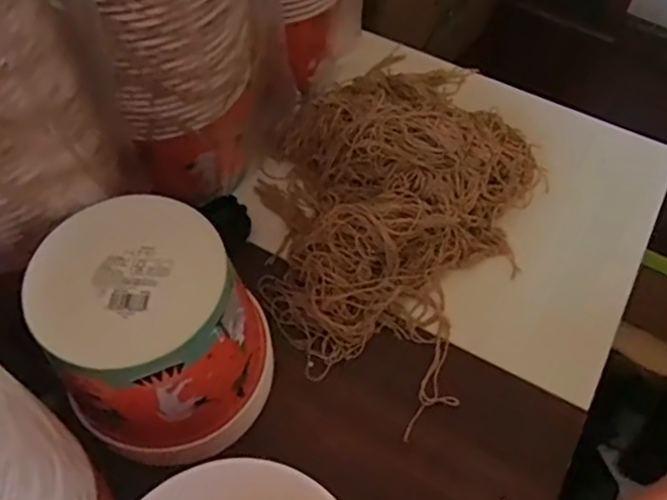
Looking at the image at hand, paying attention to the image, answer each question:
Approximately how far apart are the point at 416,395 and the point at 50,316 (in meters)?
0.303

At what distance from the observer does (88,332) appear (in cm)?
39.5

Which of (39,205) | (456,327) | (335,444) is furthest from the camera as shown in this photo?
(456,327)

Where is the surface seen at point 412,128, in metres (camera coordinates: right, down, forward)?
(0.076, -0.117, 0.594)

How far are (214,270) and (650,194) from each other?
50.8 cm

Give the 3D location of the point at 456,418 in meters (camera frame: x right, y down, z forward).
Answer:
(0.106, 0.146, 0.534)

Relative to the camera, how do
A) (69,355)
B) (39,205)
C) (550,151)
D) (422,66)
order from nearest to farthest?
1. (69,355)
2. (39,205)
3. (550,151)
4. (422,66)

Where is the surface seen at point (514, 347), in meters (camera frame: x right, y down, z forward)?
(0.168, 0.091, 0.574)

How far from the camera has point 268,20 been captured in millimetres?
542

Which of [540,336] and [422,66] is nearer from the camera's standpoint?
[540,336]

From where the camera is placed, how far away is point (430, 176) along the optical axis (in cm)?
60.1

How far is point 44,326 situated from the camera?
15.47 inches

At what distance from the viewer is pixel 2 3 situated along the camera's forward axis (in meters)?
0.334

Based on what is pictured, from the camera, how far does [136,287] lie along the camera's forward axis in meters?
0.416

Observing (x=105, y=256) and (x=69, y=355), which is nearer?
(x=69, y=355)

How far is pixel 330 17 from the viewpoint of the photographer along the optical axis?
0.635 meters

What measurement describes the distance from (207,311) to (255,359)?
0.101 meters

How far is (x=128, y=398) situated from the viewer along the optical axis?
41.2cm

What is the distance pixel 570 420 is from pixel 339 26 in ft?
1.511

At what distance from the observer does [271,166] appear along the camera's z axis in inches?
26.70

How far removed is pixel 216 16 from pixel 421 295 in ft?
0.988

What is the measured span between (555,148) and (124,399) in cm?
50.6

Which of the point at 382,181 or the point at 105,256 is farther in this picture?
the point at 382,181
